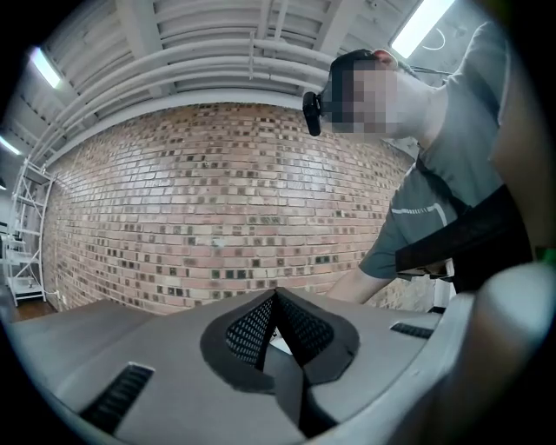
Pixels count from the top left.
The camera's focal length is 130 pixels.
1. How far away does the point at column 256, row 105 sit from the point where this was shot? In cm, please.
120.3 cm.
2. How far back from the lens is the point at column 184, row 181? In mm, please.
792 mm or so.
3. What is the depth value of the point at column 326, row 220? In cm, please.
The camera is 88.5 cm from the point at column 326, row 220.
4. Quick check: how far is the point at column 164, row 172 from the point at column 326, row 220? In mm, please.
Just about 1258 mm.
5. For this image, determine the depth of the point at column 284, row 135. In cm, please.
Depth: 108.3 cm.
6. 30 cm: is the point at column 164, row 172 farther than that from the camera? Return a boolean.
True
